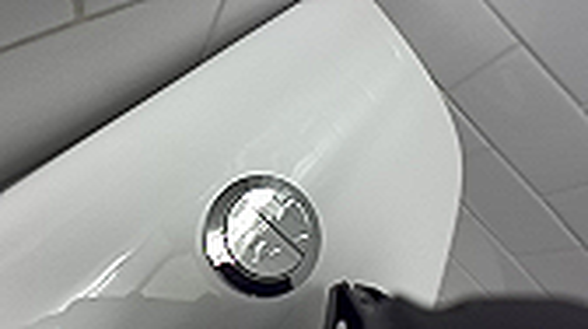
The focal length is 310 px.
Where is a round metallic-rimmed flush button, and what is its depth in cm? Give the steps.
Pixel: (260, 239)
Endpoints: (222, 194), (306, 278)
Size in the image = √((306 - 222)² + (278 - 194)²) = 119 px
Physical size ≈ 6.0 cm
Distance from the camera = focal length × physical size / size in the image = 310 × 6.0 / 119 = 15.6 cm
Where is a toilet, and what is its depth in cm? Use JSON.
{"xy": [264, 190], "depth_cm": 16.7}
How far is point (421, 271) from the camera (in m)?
0.192
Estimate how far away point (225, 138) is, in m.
0.168
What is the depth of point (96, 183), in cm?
13.4
